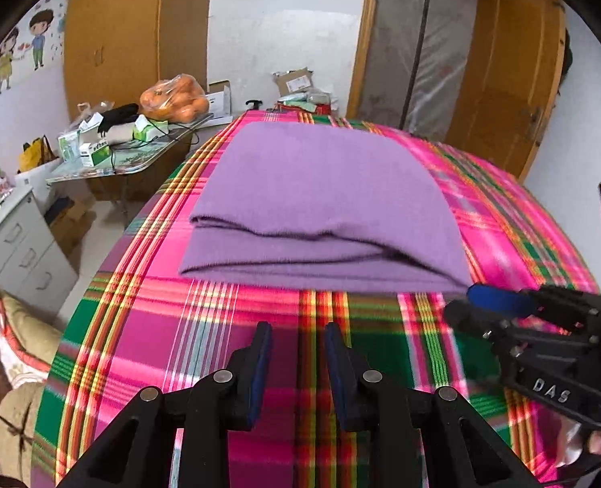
<question>Need the closer of point (272, 443) and point (367, 184) to the camera.</question>
<answer>point (272, 443)</answer>
<question>Is it point (470, 132) or point (360, 187) that's closer to the camera?</question>
<answer>point (360, 187)</answer>
<question>Find the depth of point (381, 237).</question>
<answer>16 cm</answer>
<question>Pick the farther one: point (281, 468) or point (383, 465).</question>
<answer>point (281, 468)</answer>
<question>How far is it from point (367, 184) over to point (272, 443)?</question>
<answer>19 cm</answer>
<question>what is distance between point (360, 187) and point (281, 468)</question>
<answer>19 cm</answer>
